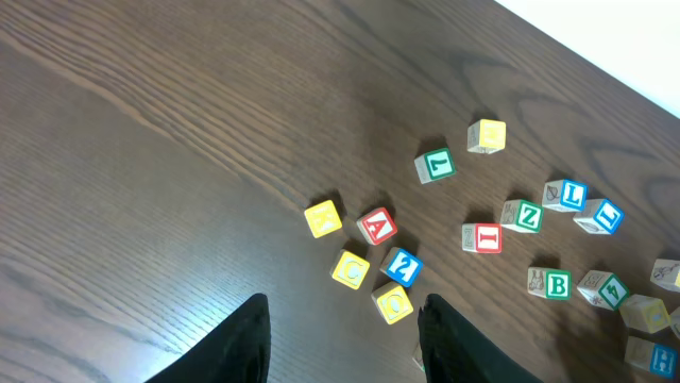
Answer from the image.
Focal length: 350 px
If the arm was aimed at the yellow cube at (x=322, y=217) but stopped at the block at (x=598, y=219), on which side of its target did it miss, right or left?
right
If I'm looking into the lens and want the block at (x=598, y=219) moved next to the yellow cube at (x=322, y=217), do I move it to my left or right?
right
